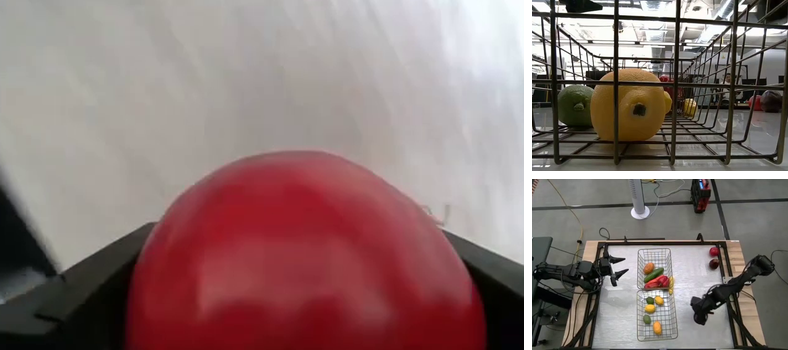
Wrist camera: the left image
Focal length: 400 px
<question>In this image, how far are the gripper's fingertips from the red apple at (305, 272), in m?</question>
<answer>0.046 m</answer>
